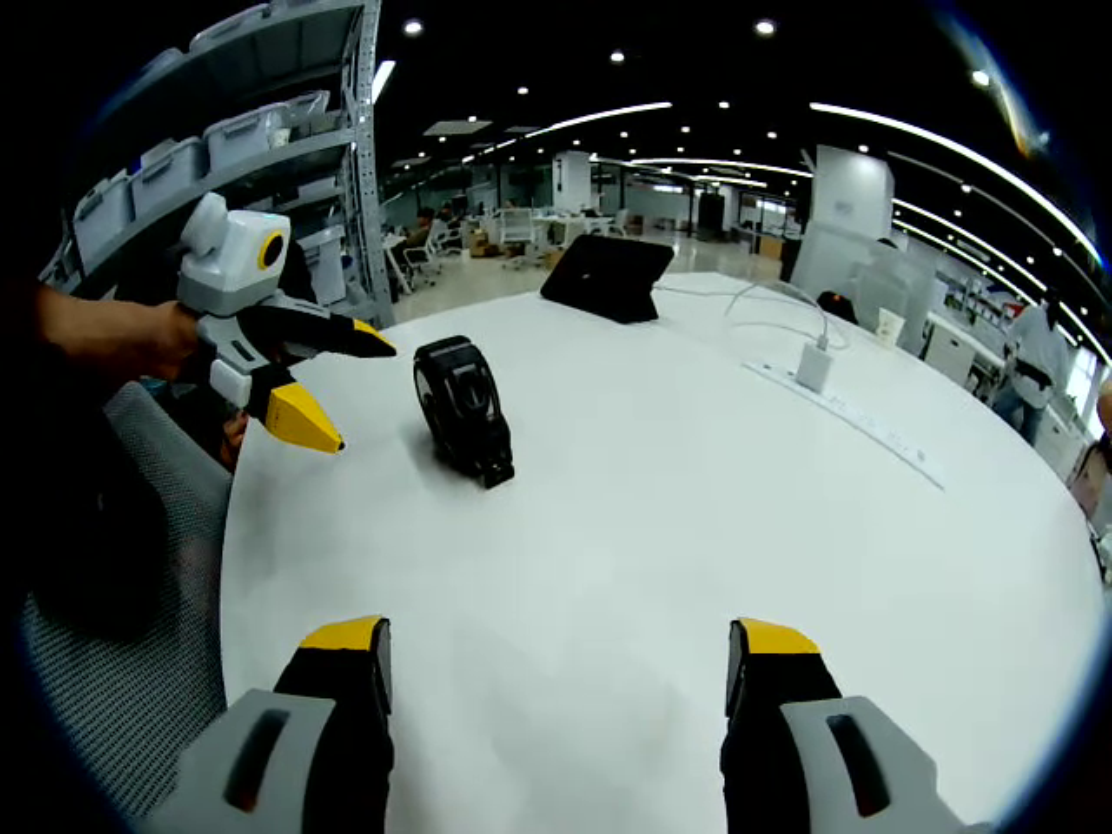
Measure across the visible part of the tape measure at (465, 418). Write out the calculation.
True size ≈ 10.8 cm
Endpoints: (440, 342), (488, 487)
Size in the image = √((488 - 440)² + (487 - 342)²) = 153 px
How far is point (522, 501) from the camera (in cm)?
24.3
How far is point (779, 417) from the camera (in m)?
0.322
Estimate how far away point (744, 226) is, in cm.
447.8
